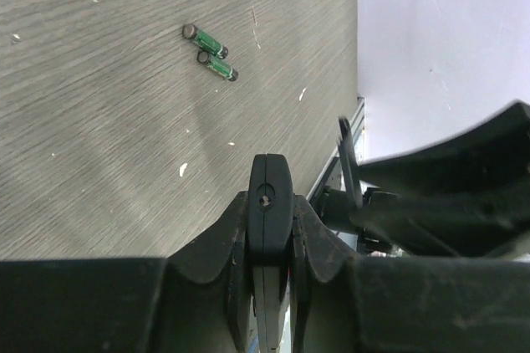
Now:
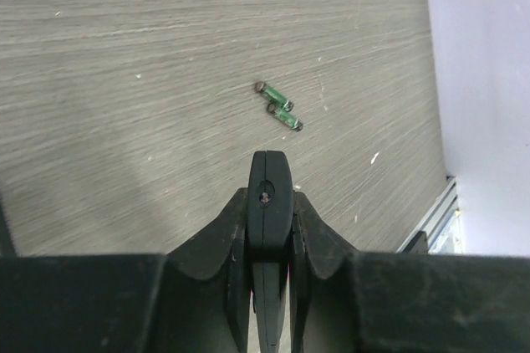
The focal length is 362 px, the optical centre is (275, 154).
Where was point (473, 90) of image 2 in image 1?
[391, 13]
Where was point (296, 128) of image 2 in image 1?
[231, 78]
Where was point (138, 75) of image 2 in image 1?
[15, 35]
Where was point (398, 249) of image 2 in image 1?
[317, 180]
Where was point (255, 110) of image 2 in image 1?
[183, 62]
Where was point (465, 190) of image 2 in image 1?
[372, 110]
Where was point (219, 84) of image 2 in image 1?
[137, 34]
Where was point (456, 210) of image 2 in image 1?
[363, 129]
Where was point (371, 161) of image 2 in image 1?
[299, 98]
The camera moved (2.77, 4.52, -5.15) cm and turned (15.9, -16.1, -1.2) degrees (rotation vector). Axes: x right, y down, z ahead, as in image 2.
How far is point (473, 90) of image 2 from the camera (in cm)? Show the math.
In image 1: (391, 13)
Lens distortion: small
With the camera's turn undone = (391, 13) rotated by (-15.9, 16.1, 1.2) degrees = (507, 113)
Shift in x = 507 - 473 = 34 px
Pixels from centre = 507 - 275 = 232 px
Depth = (focal length * move right - pixels from centre * move ahead) / shift = (362 * 2.77 - 232 * (-5.15)) / 34 = (1002.74 - (-1194.8)) / 34 = 2197.54 / 34 = 64.6 cm
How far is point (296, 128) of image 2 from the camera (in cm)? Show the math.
In image 1: (231, 78)
Lens distortion: small
With the camera's turn undone = (231, 78) rotated by (-15.9, 16.1, 1.2) degrees = (334, 180)
Shift in y = 180 - 128 = 52 px
Pixels from centre = 180 - 154 = 26 px
Depth = (focal length * move down - pixels from centre * move ahead) / shift = (362 * 4.52 - 26 * (-5.15)) / 52 = (1636.24 - (-133.9)) / 52 = 1770.14 / 52 = 34.0 cm
